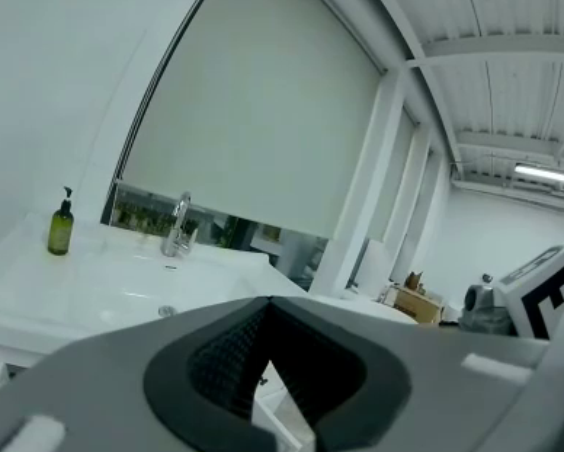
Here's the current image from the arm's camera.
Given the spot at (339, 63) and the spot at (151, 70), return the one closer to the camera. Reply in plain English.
Looks like the spot at (151, 70).
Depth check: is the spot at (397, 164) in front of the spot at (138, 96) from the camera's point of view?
no
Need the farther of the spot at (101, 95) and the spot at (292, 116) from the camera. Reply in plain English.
The spot at (292, 116) is further away.
